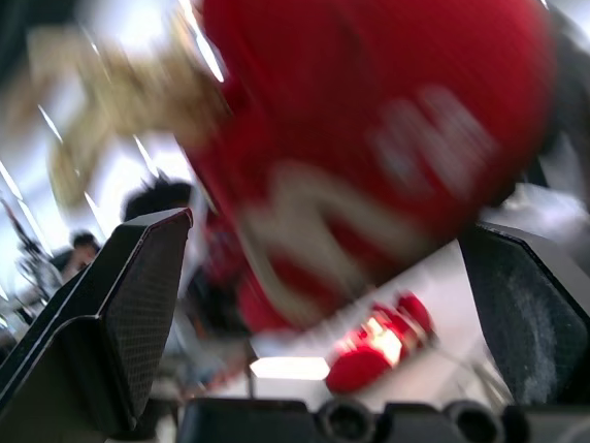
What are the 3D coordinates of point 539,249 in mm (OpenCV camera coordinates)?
(47, 5, 77)

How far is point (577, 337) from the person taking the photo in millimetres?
62

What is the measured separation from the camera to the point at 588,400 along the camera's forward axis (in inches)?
2.50

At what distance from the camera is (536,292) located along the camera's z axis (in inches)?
2.84

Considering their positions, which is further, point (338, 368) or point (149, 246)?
point (338, 368)

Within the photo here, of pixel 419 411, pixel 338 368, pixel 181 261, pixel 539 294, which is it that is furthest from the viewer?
pixel 338 368

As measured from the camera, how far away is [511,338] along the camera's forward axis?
81 millimetres

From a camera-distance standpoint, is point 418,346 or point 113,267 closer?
point 113,267

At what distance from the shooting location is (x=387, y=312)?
551mm

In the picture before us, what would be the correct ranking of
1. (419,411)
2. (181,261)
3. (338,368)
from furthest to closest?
(338,368)
(181,261)
(419,411)

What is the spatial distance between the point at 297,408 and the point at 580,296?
0.163 feet

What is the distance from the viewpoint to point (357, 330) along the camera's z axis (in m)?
0.557

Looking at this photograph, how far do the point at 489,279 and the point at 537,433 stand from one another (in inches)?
1.91

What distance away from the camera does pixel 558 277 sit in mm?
69

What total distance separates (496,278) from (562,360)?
0.023m

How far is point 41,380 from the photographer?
5.7 cm

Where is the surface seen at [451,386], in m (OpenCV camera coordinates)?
(0.175, 0.185, 0.453)

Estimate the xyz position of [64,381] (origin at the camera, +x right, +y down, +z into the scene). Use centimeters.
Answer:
(-3.5, 2.4, 6.1)

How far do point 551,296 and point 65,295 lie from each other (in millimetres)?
81

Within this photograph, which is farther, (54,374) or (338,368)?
(338,368)

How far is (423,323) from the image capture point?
1.747ft

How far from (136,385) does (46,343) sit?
1.9 centimetres

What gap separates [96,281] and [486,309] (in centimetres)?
8.1
